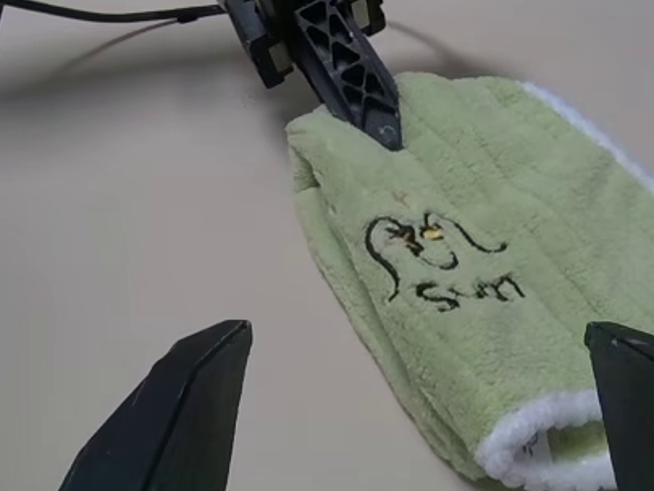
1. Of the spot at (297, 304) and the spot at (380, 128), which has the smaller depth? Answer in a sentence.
Weighing the spot at (297, 304) against the spot at (380, 128) for camera distance, the nearer is the spot at (297, 304).
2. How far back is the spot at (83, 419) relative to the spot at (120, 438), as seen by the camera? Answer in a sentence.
The front-to-back separation from the spot at (120, 438) back to the spot at (83, 419) is 11.6 centimeters.
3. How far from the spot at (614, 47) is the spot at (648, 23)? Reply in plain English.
Straight-line distance, the spot at (648, 23) to the spot at (614, 47): 4.9 centimeters.
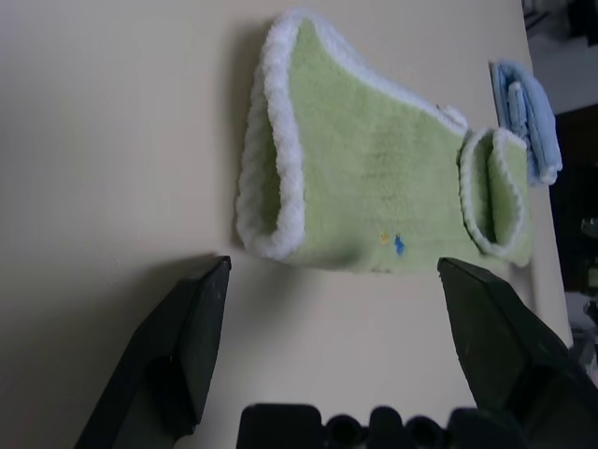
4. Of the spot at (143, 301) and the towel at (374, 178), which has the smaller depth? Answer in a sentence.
Weighing the spot at (143, 301) against the towel at (374, 178) for camera distance, the nearer is the spot at (143, 301).
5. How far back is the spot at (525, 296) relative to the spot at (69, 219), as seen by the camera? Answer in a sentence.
The front-to-back separation from the spot at (69, 219) back to the spot at (525, 296) is 38.6 centimeters.
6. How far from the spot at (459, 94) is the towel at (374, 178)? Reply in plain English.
Straight-line distance, the towel at (374, 178) to the spot at (459, 94): 24.5 centimeters.
